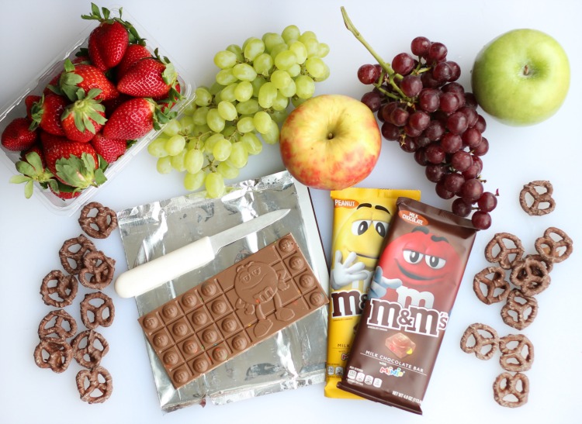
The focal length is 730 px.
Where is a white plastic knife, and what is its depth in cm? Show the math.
Pixel: (188, 257)
Endpoints: (115, 290), (289, 209)
Size in the image = √((289 - 115)² + (290 - 209)²) = 192 px
Real size ≈ 17.8 cm
Depth = focal length · real size / size in the image = 730 · 17.8 / 192 = 67.7 cm
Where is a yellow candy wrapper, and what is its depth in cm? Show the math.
Pixel: (354, 267)
Endpoints: (327, 396), (369, 188)
Size in the image = √((369 - 327)² + (396 - 188)²) = 212 px
Real size ≈ 20.0 cm
Depth = focal length · real size / size in the image = 730 · 20.0 / 212 = 68.9 cm
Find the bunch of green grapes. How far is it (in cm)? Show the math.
Pixel: (240, 107)
Endpoints: (168, 172), (313, 34)
Size in the image = √((313 - 168)² + (172 - 34)²) = 200 px
Real size ≈ 18.1 cm
Depth = focal length · real size / size in the image = 730 · 18.1 / 200 = 66.1 cm
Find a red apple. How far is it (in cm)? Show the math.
Pixel: (330, 142)
Endpoints: (281, 153), (379, 131)
Size in the image = √((379 - 281)² + (153 - 131)²) = 100 px
Real size ≈ 8.7 cm
Depth = focal length · real size / size in the image = 730 · 8.7 / 100 = 63.5 cm
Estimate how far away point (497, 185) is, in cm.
69.9
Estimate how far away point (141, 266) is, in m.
0.685
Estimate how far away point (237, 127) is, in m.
0.664
